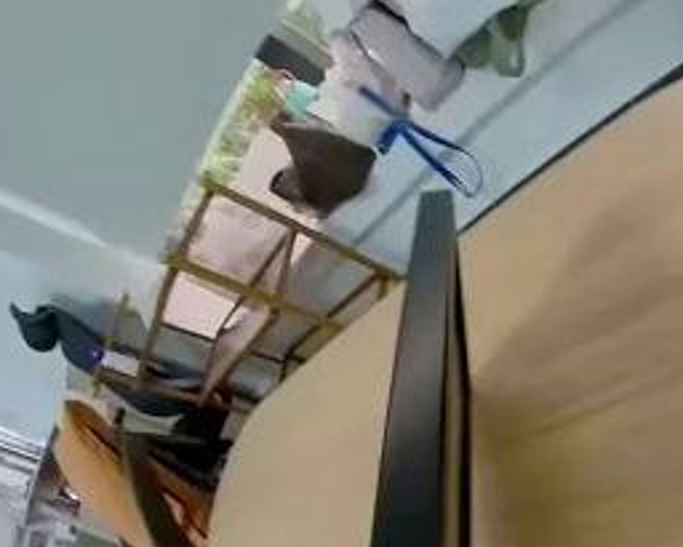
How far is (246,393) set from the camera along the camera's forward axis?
1.681 meters

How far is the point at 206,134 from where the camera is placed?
46.32 inches

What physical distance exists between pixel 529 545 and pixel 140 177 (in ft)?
4.679

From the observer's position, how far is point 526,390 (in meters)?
0.217

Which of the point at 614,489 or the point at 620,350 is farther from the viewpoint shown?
the point at 620,350

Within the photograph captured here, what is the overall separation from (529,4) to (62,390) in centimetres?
247.1

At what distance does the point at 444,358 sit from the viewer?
0.116 metres

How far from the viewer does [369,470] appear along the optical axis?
12.28 inches

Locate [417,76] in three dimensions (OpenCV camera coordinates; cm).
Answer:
(13.4, -38.6, 76.9)

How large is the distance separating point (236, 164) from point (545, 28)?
45.42 inches

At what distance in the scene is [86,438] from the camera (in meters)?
0.743

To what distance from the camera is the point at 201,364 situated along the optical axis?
1433 mm

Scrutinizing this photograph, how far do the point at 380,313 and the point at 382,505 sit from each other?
13.46 inches

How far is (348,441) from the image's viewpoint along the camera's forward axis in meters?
0.366

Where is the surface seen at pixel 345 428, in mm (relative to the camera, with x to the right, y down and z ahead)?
(1, 151, 381)

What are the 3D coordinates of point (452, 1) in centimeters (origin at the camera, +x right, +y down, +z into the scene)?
(16.3, -46.2, 62.7)

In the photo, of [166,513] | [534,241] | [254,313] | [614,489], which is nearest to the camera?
[614,489]

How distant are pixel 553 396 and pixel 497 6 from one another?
25.67 inches

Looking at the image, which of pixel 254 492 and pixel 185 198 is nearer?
pixel 254 492

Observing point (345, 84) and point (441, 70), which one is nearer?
point (441, 70)

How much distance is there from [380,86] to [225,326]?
3.014ft

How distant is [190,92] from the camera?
1.083 metres

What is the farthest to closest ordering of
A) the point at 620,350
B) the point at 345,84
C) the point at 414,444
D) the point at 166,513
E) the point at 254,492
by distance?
1. the point at 345,84
2. the point at 166,513
3. the point at 254,492
4. the point at 620,350
5. the point at 414,444
